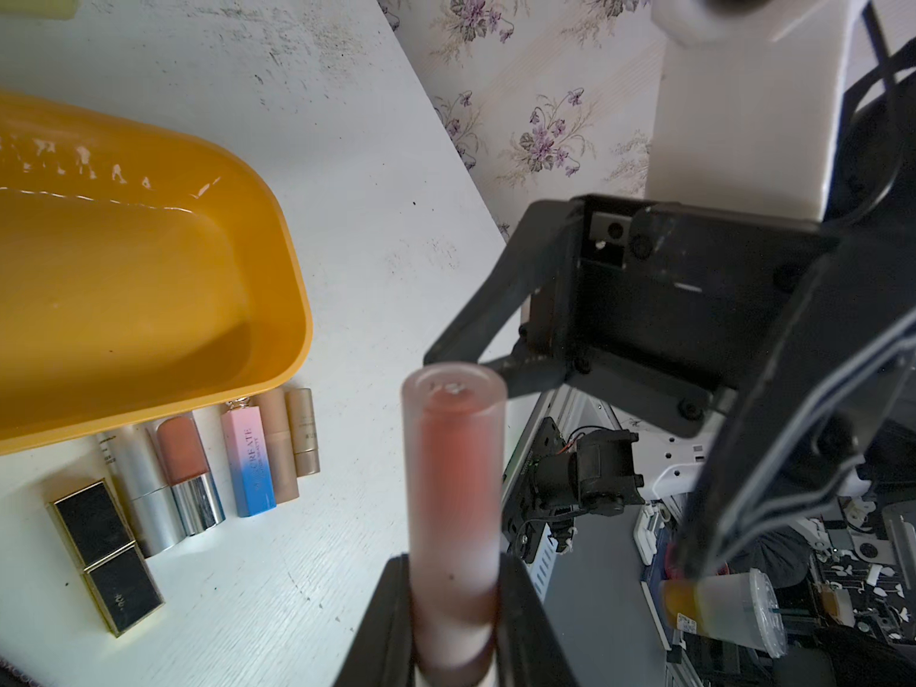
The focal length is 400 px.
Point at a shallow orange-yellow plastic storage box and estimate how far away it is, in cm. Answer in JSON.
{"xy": [110, 292], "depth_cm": 25.7}
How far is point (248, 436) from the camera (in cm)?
28.1
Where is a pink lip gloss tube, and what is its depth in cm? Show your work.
Position in the image: (450, 661)
Edges: (409, 535), (499, 535)
Size in pixels = 499 - 409 = 90 px
Actual size ≈ 1.7 cm
Depth = focal length · actual size / size in pixels = 400 · 1.7 / 90 = 7.6 cm
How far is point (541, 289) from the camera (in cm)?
14.5
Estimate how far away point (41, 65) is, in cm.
26.3
